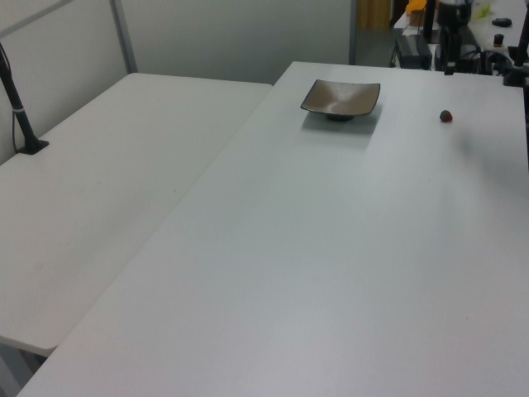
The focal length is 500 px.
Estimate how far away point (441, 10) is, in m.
1.208
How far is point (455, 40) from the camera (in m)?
1.196
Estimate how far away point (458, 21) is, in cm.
120.0
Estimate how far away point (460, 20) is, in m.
1.199
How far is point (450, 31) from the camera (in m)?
1.219
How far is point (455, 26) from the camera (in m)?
1.207
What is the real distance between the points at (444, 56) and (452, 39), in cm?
14.0
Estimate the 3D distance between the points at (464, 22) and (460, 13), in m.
0.027
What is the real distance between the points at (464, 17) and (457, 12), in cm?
2.2
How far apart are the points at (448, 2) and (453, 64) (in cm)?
14.7
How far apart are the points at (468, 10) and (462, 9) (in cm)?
2.0
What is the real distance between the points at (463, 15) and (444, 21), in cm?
4.4
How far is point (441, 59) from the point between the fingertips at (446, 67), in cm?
4.4
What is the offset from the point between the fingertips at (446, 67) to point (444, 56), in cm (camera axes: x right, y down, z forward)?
0.3, -3.6, 2.7
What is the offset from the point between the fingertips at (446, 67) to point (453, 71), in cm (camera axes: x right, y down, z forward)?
0.0, 2.2, -4.6
